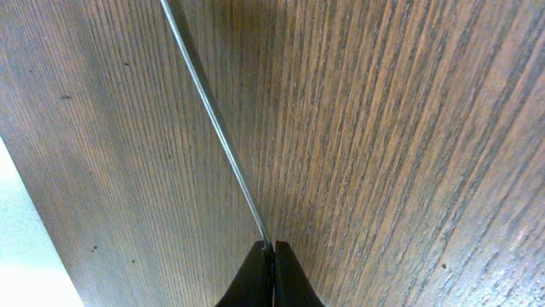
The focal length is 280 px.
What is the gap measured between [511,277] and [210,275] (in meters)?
0.127

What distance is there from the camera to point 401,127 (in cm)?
7.2

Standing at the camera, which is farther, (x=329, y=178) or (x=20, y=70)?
(x=20, y=70)

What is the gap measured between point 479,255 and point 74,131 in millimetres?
177

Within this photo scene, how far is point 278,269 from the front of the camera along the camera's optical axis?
71 millimetres

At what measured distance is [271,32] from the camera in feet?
0.247

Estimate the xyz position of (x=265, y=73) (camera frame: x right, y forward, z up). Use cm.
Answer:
(-0.1, 8.2, 2.3)

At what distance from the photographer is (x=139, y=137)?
0.396ft

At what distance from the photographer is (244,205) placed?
11.2 cm

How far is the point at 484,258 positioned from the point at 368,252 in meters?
0.033

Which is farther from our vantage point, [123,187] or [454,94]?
[123,187]

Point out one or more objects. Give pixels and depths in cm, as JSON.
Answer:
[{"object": "thin silver metal utensil", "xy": [216, 127], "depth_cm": 9.9}]

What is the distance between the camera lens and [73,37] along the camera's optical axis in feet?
0.360

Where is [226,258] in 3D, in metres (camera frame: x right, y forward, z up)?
(-0.022, 0.135, -0.052)

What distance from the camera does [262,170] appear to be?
9.9cm

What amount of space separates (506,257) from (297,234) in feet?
0.207

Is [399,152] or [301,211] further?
[301,211]

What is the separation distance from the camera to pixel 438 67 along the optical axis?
6.3 cm
